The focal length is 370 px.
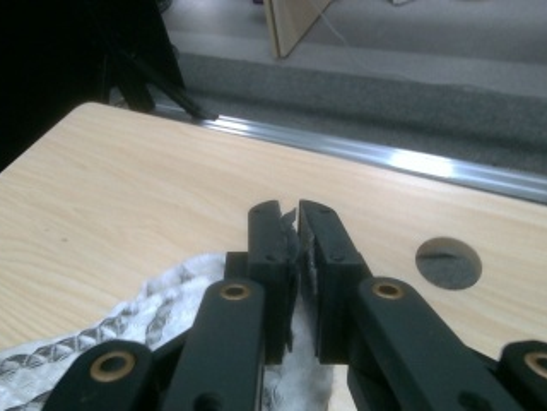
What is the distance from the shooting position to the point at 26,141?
3.915 feet

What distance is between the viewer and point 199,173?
424 mm

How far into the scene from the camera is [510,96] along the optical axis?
4.387ft

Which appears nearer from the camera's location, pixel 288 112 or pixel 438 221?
pixel 438 221

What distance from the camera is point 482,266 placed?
0.306m

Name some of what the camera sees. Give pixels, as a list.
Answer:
- cloth [105, 334]

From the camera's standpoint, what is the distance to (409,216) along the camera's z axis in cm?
34.6

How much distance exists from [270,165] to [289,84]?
1.252 m

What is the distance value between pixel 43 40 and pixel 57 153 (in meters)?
0.924

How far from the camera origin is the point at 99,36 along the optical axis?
49.91 inches

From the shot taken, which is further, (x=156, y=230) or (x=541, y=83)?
(x=541, y=83)

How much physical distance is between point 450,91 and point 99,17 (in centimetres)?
127.2

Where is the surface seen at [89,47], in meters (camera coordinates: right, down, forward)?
(-0.660, -0.568, 1.294)

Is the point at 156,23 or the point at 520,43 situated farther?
the point at 520,43

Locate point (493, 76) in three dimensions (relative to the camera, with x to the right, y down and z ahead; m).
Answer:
(0.814, -0.480, 1.415)

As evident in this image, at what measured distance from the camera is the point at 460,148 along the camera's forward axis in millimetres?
1241

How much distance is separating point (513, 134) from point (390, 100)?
41.8 cm

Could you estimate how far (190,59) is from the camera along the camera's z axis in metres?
1.824
